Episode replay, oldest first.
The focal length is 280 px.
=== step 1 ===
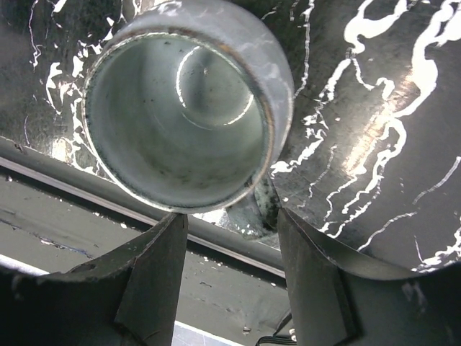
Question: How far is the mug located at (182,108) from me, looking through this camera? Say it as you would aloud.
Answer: twenty centimetres

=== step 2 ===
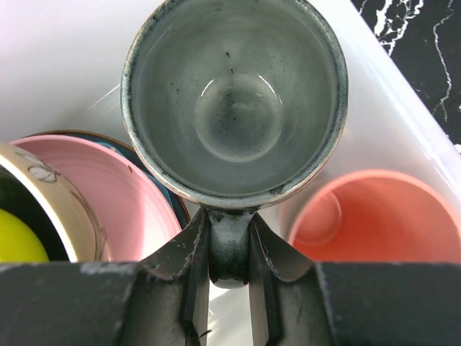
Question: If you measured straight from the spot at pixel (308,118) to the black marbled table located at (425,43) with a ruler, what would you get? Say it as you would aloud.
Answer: twenty-two centimetres

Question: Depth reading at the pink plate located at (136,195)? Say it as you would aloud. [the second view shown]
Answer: twenty-two centimetres

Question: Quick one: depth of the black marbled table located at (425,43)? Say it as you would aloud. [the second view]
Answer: twenty-six centimetres

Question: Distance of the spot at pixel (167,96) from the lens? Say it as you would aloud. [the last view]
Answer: twelve centimetres

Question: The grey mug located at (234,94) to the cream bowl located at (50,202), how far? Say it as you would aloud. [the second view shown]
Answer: ten centimetres

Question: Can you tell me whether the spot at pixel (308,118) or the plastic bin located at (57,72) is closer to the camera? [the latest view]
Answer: the spot at pixel (308,118)

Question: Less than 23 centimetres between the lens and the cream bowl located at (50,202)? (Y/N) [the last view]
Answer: Y

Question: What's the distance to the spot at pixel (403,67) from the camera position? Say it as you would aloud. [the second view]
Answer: twenty-six centimetres

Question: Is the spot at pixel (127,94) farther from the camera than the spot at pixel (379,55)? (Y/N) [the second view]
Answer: N

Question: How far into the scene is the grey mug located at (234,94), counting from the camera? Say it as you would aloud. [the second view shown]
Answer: fourteen centimetres

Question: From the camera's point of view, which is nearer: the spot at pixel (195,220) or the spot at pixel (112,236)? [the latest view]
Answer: the spot at pixel (195,220)

